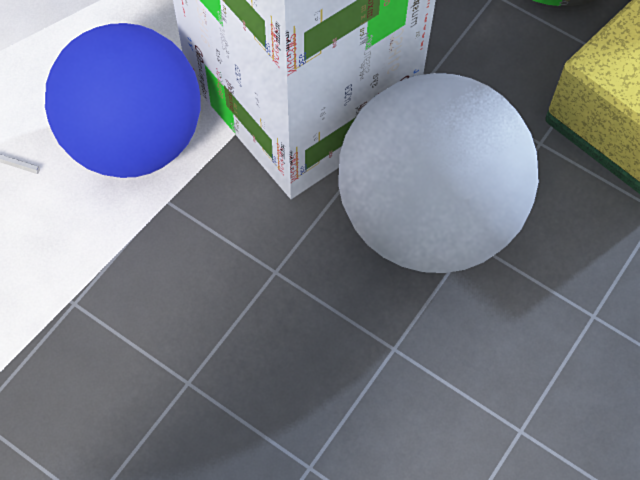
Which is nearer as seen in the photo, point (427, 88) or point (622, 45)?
point (427, 88)

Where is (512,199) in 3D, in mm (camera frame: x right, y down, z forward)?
(63, -13, 357)

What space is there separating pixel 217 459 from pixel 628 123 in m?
0.189

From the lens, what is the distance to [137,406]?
0.380m

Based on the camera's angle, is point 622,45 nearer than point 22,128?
Yes

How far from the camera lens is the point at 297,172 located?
15.76 inches

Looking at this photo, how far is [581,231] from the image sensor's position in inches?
16.20

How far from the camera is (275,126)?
379 mm

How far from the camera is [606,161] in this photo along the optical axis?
1.375 feet

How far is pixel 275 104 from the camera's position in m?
0.366

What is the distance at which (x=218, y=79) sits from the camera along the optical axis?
404 mm

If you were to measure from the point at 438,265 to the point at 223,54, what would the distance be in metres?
0.106

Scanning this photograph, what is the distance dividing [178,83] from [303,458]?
13.9 cm

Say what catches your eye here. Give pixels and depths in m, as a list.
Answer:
- ball (438, 173): 0.347 m

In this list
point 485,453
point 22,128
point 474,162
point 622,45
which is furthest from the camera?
point 22,128

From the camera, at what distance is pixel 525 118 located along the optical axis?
1.422ft

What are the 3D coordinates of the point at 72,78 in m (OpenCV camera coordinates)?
(-0.086, -0.056, 0.376)

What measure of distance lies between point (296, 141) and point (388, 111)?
0.125 feet
